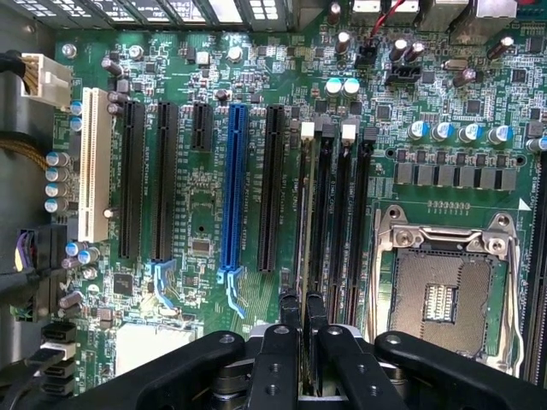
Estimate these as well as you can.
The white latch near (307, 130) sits 6.6 inches from the camera.
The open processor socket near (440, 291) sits 7.1 inches from the camera.
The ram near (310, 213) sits 7.3 inches from the camera.
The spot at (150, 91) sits 7.6 inches from the camera.
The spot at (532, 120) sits 6.8 inches from the camera.
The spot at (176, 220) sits 7.8 inches from the camera.
